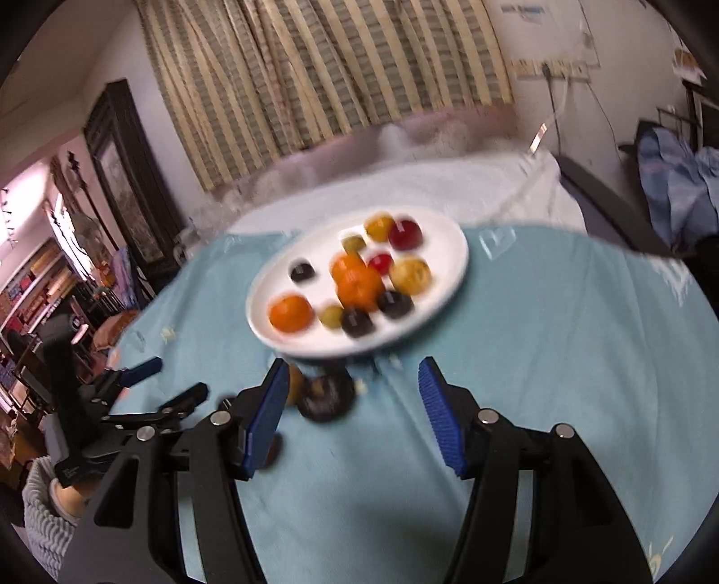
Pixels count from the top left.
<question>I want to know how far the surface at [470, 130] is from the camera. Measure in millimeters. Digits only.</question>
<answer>852</answer>
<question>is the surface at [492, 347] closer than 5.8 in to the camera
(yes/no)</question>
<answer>no</answer>
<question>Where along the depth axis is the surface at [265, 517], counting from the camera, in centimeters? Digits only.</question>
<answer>14.4</answer>
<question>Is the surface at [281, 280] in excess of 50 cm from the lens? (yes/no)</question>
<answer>no</answer>
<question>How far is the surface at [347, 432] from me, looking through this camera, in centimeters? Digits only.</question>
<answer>18.7</answer>
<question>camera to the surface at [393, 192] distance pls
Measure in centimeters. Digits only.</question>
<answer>50.8</answer>
